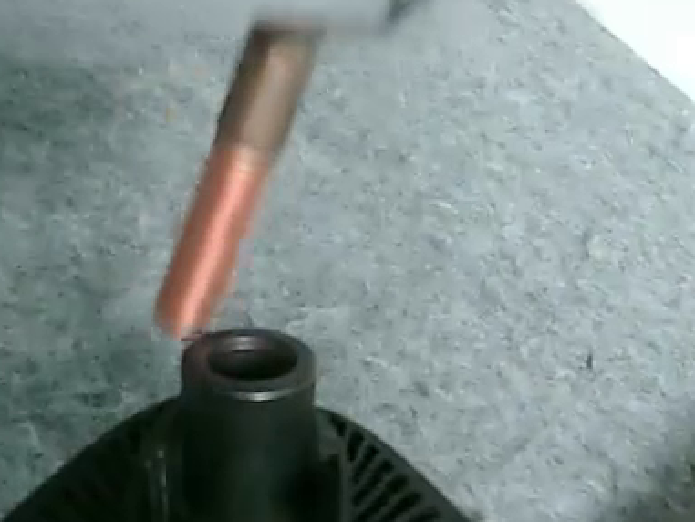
The Euclidean distance from the spot at pixel [681, 263] to the short black sleeve @ [247, 453] measures 271 millimeters.
The spot at pixel [208, 490] and the spot at pixel [416, 422] sit about 127 millimeters from each other.
The depth of the short black sleeve @ [247, 453] is 108 millimeters.
Along the camera's viewing axis, the spot at pixel [562, 161] is 345 millimeters out.
